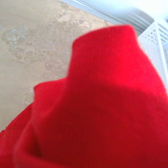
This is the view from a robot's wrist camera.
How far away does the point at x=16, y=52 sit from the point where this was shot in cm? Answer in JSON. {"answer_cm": 27.1}
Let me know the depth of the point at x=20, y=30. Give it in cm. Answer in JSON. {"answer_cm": 28.5}
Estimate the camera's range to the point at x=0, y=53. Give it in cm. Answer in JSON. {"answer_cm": 25.3}
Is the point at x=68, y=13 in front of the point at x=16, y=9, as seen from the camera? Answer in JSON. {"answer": false}
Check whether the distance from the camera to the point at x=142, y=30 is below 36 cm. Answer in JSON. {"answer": false}
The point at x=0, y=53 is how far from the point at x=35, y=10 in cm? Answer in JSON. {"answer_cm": 14.0}
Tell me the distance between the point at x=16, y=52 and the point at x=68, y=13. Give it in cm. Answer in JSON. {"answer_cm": 19.7}
